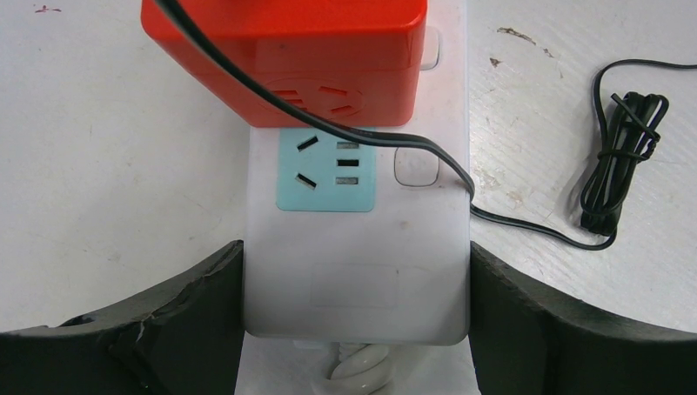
Which is nearest the camera out of point 39,59 and the power strip @ 358,278?
The power strip @ 358,278
Which is nearest the camera out of point 554,218 and point 279,12?
Point 279,12
Which is nearest the camera out of point 199,34 and point 76,229?
Point 199,34
Which is nearest the camera out of point 622,162 and point 531,40?
Point 622,162
